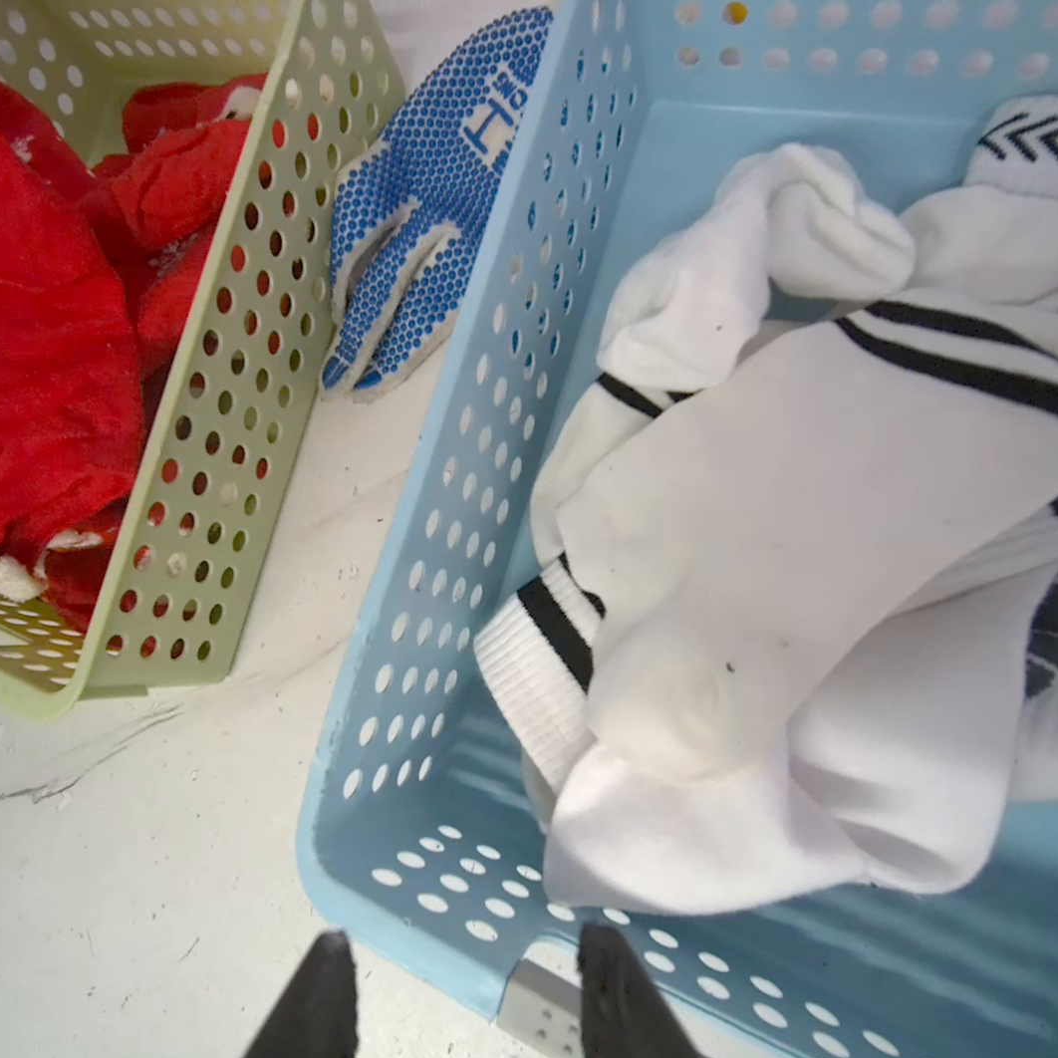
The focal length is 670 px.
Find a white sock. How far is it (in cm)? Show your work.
Location: (794, 230)
Edges: (600, 337), (868, 199)
Apparent size = sqrt((868 - 600)^2 + (337 - 199)^2) = 301 px
Actual size: about 9.1 cm
Depth = focal length * actual size / apparent size = 670 * 9.1 / 301 = 20.3 cm
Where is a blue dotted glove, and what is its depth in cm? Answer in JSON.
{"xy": [422, 184], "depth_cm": 28.7}
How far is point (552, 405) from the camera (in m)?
0.252
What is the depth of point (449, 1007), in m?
0.244
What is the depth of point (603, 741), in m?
0.179
